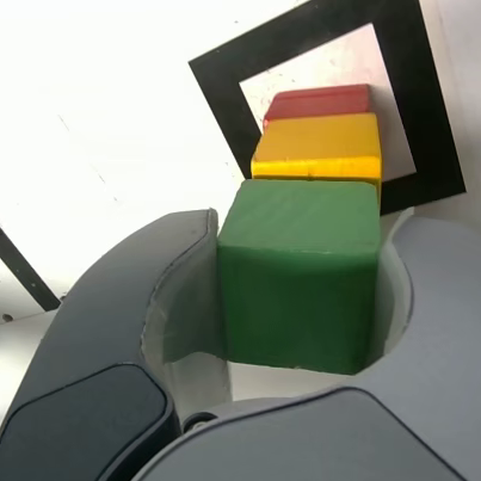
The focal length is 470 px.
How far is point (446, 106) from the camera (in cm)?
19.9
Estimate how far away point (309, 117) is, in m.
0.176
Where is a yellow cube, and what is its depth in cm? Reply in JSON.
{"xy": [318, 149], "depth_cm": 15.1}
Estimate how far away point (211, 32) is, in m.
0.205
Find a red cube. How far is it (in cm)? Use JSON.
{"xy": [320, 102], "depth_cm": 19.2}
